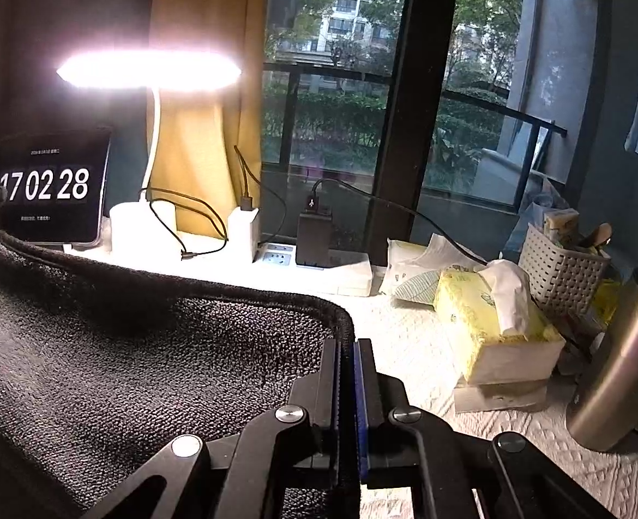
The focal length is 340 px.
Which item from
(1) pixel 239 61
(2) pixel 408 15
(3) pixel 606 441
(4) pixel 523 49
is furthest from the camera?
(4) pixel 523 49

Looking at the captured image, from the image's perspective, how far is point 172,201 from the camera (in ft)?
1.417

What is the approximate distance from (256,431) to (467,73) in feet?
9.288

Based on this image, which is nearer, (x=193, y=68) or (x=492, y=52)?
(x=193, y=68)

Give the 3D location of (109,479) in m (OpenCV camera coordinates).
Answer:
(-0.076, 0.076, 0.082)

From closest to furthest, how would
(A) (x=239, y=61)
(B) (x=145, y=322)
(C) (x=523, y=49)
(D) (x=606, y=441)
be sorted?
1. (B) (x=145, y=322)
2. (D) (x=606, y=441)
3. (A) (x=239, y=61)
4. (C) (x=523, y=49)

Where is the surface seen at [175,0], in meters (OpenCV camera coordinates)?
(-0.182, -0.310, 0.290)

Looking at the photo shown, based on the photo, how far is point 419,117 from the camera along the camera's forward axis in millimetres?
459

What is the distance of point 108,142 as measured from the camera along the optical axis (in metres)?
0.409

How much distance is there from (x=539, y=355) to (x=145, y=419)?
0.936 feet

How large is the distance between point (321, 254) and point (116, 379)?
0.307 metres

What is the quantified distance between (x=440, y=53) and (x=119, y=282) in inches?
19.73

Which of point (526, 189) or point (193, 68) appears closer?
point (193, 68)

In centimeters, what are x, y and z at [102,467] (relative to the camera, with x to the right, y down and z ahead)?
(-7.9, 7.4, 8.5)

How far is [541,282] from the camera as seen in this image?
342mm

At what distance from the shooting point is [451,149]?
2.389 m

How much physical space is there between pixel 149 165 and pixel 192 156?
5.6 cm

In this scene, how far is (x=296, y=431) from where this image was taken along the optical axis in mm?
71

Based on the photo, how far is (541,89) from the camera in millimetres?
1855

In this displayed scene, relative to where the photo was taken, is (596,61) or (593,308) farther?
(596,61)

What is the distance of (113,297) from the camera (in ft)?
0.461

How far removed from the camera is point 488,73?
84.96 inches

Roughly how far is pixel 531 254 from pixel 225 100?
42.3cm
